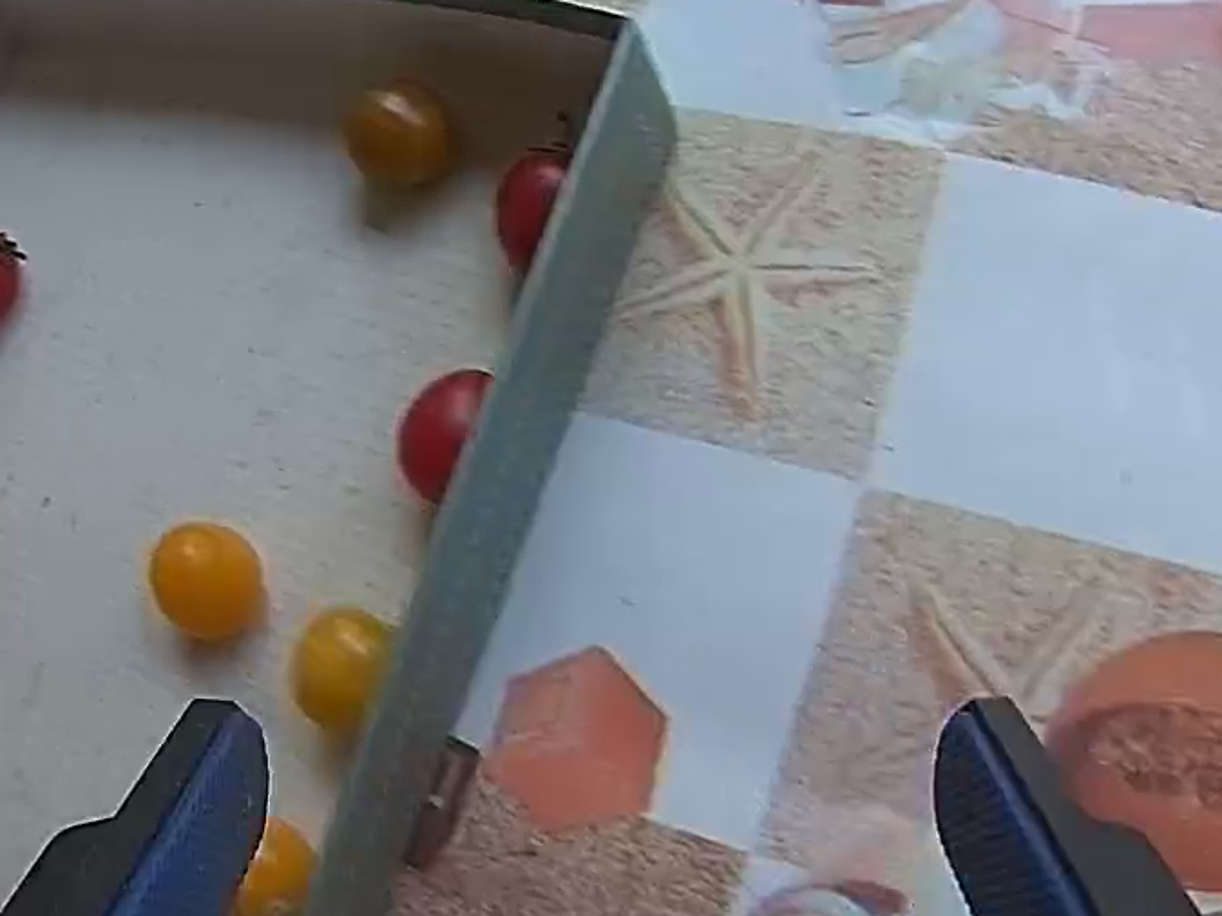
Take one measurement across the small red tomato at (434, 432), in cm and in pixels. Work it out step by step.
Real size ≈ 2.2 cm
Edges: (411, 486), (461, 370)
Size in pixels = √((461 - 411)² + (486 - 370)²) = 126 px
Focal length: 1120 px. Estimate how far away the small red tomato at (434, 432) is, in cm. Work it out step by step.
Distance = focal length · real size / size in pixels = 1120 · 2.2 / 126 = 19.6 cm
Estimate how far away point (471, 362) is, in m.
0.21
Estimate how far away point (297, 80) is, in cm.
23.7
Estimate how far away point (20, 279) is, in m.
0.25
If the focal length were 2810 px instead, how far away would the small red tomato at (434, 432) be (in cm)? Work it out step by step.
Distance = focal length · real size / size in pixels = 2810 · 2.2 / 126 = 49.1 cm
